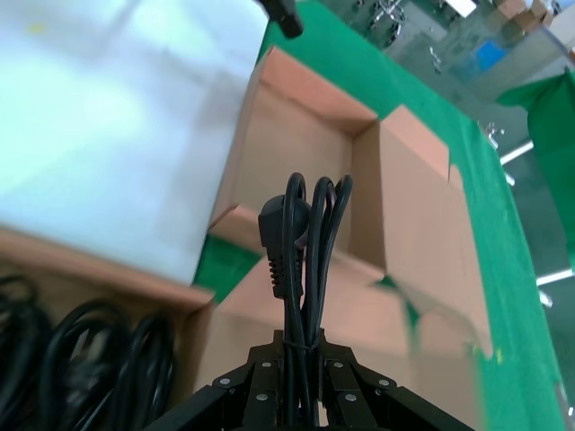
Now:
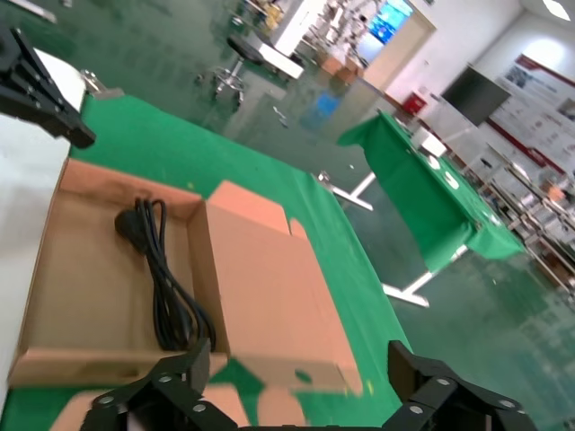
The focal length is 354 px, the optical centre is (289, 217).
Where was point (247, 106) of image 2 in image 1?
[400, 43]
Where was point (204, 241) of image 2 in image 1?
[372, 160]
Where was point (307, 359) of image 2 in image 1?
[452, 305]
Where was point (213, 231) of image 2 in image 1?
[383, 152]
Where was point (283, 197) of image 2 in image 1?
[447, 139]
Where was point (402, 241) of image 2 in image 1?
[537, 228]
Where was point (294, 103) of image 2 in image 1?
[450, 48]
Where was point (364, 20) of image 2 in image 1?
out of view
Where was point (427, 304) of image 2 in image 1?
[547, 304]
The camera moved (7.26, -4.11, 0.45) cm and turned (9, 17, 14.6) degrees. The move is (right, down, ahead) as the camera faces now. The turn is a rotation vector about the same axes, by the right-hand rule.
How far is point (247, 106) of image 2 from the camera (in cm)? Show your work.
In image 1: (400, 43)
Lens distortion: small
With the camera's turn undone = (400, 43) rotated by (-9, -17, -14.6) degrees = (253, 104)
Parallax in x = 253 − 247 = 6 px, too small to triangulate
Depth ≈ 335.7 cm
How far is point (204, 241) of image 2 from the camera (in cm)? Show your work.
In image 1: (372, 160)
Lens distortion: small
With the camera's turn undone = (372, 160) rotated by (-9, -17, -14.6) degrees = (257, 211)
Parallax in x = 257 − 204 = 53 px
Pixels from centre = 257 − 289 = -32 px
Depth = (focal length × move right − pixels from centre × move ahead) / parallax = (354 × 7.26 − (-32) × 0.45) / 53 = (2570.04 − (-14.4)) / 53 = 2584.44 / 53 = 48.8 cm
